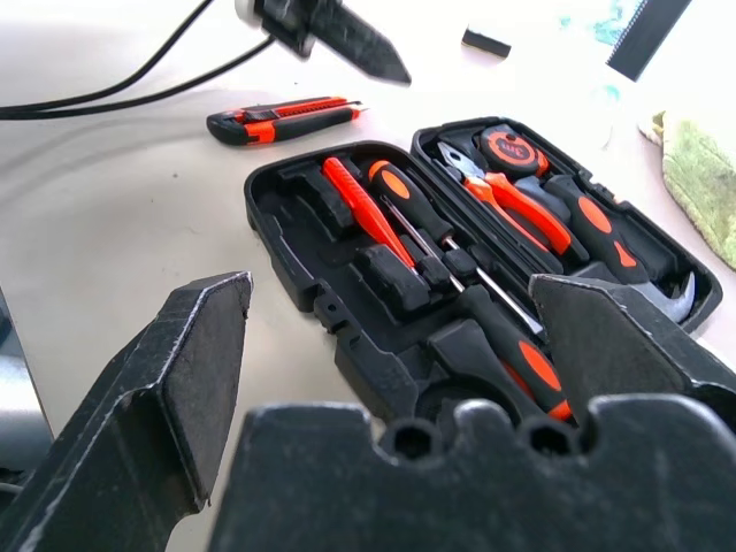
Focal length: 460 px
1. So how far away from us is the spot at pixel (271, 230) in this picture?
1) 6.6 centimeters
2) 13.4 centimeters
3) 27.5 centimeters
3)
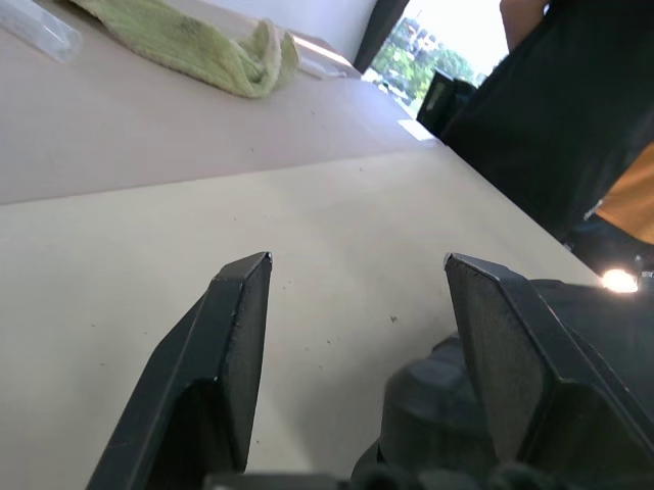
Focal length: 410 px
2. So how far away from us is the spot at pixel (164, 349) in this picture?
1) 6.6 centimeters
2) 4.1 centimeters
1)
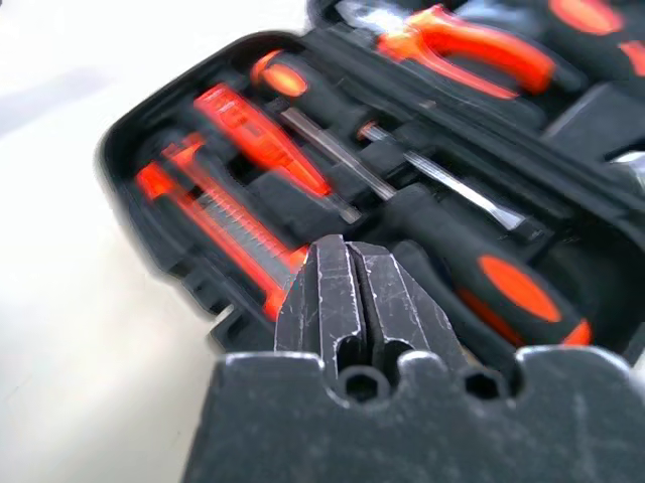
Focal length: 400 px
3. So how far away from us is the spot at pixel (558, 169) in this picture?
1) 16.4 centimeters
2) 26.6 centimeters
1)
